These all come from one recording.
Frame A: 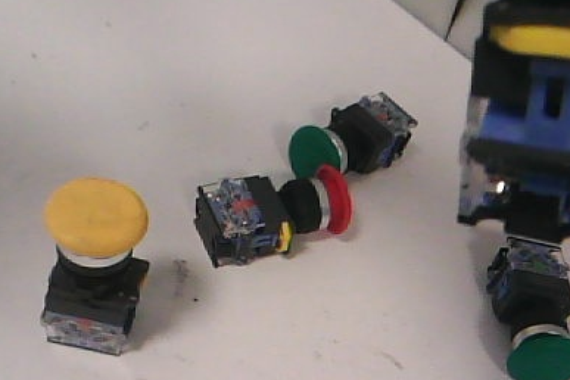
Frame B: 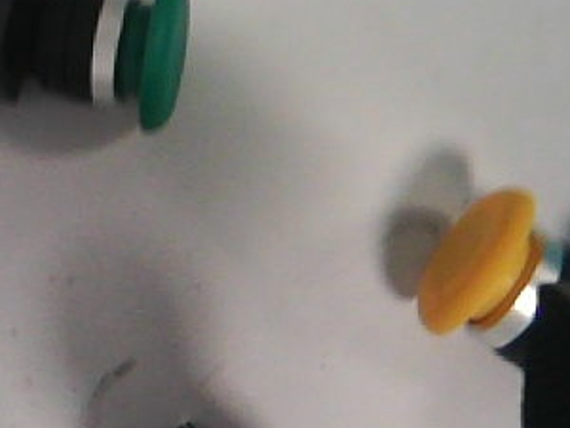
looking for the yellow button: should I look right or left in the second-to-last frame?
Left.
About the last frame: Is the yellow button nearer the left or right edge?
Right.
